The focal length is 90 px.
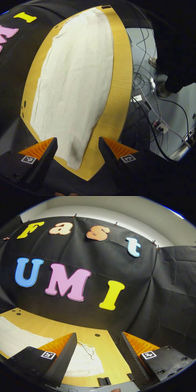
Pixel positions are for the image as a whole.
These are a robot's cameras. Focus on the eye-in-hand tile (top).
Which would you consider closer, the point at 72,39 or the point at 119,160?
the point at 119,160

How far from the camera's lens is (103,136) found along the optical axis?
16.4cm

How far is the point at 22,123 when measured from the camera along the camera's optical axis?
1.698ft

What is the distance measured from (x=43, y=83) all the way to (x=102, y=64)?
0.909ft

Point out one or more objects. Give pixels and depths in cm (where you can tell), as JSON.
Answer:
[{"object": "grey floor", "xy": [175, 114]}, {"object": "white trousers", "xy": [74, 81], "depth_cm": 22.3}, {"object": "wooden worktop", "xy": [120, 81], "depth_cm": 16.6}]

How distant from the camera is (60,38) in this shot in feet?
1.09

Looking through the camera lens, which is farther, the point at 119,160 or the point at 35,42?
the point at 35,42

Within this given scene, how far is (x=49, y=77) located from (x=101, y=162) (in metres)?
0.36

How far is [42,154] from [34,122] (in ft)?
1.18

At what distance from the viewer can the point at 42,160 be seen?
0.178 ft

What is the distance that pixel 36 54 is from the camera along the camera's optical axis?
1.790 feet

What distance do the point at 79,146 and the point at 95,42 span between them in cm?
32.0

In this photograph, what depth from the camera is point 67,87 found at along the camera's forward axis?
23.3 cm

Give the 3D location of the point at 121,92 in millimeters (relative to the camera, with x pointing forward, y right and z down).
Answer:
(163, 46, -13)

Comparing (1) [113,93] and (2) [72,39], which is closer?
(1) [113,93]

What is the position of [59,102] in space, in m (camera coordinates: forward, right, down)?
(0.241, -0.113, 0.013)

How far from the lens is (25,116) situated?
1.388 feet

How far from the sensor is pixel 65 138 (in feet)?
0.67
